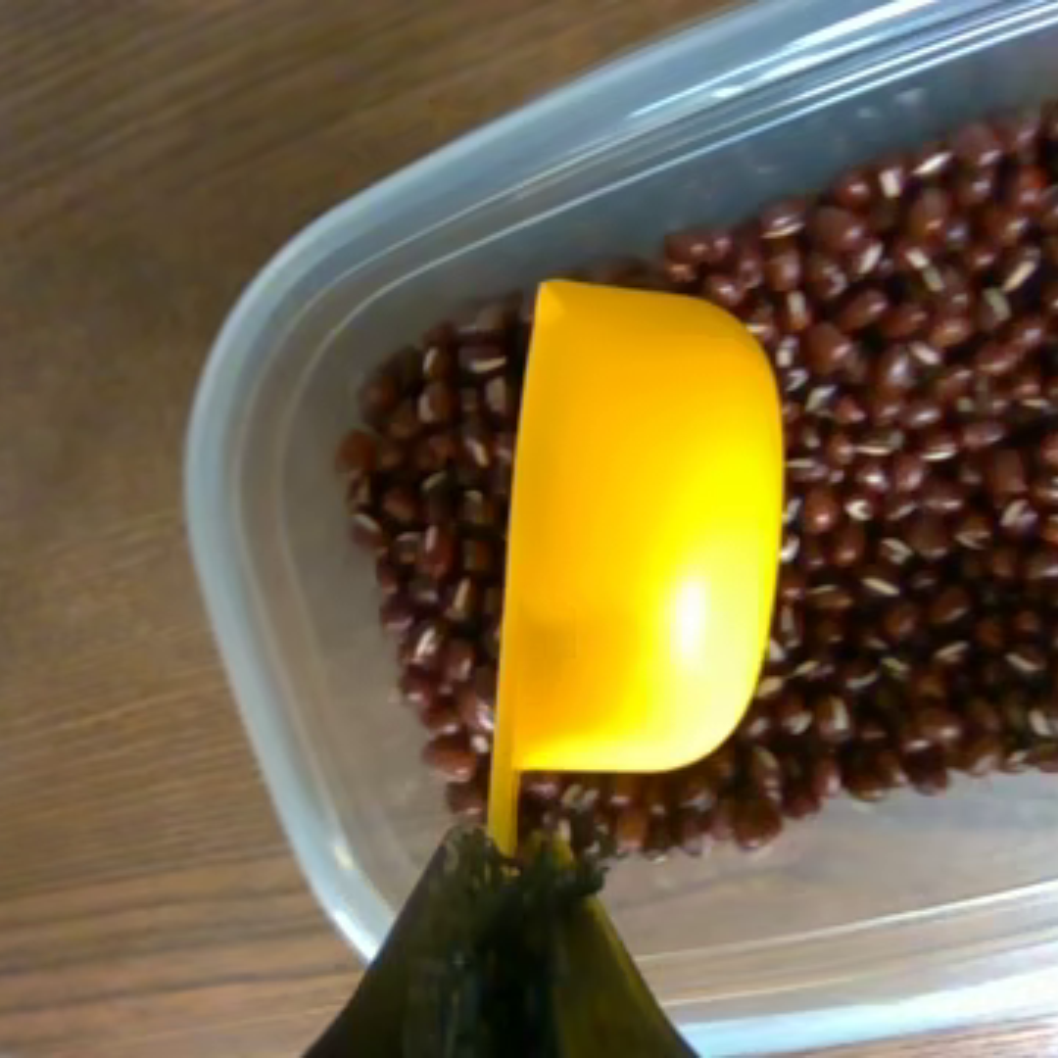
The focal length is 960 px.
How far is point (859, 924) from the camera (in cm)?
18.6
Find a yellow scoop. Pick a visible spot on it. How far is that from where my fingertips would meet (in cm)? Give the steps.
Where the fingertips would meet: pixel (513, 878), depth ≈ 9.5 cm
Yellow scoop: pixel (650, 427), depth ≈ 10.5 cm
Forward = object depth − fingertip depth = 10.5 − 9.5 = 1.0 cm
Right of the fingertips ≈ 1.5 cm
Down from the fingertips ≈ -4.6 cm
Straight-line distance = √(forward² + right² + down²) = √(1.0² + 1.5² + (-4.6)²) = 4.9 cm
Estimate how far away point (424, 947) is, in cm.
6.8
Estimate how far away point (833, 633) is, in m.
0.15
